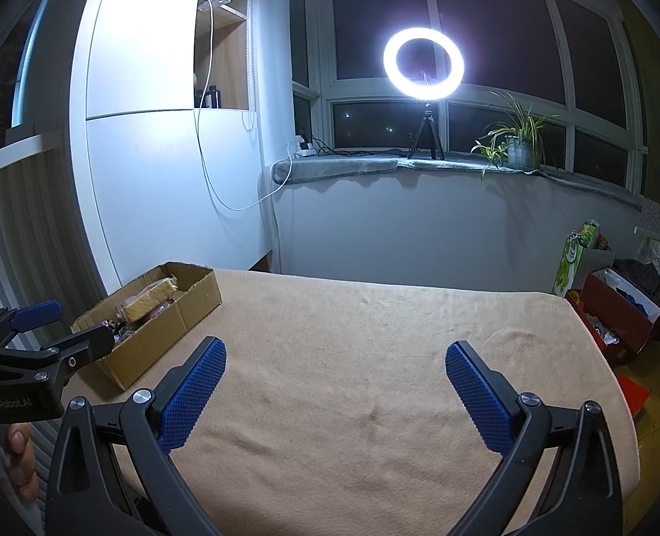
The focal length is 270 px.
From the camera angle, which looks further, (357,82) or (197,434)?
(357,82)

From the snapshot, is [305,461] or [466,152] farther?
[466,152]

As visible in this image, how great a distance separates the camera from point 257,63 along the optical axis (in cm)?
71.0

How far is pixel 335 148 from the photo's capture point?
1.527m

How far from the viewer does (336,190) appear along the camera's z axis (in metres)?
0.846

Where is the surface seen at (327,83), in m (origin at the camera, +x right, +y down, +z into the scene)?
(-0.018, -1.096, 1.311)

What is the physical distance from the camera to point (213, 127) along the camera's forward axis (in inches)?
23.92

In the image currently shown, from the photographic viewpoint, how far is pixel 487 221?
2.435 feet

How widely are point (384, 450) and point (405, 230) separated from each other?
72.3cm

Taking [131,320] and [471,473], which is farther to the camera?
[131,320]

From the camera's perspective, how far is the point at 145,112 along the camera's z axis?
0.387m

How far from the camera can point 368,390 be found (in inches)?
10.84

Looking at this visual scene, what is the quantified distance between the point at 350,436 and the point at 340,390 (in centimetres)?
6.4

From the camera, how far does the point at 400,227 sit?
0.836m

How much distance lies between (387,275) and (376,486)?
0.781 m

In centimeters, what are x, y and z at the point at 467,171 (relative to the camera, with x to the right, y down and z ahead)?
(41.9, -29.5, 69.9)

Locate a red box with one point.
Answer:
(613, 312)

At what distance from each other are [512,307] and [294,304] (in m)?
0.373
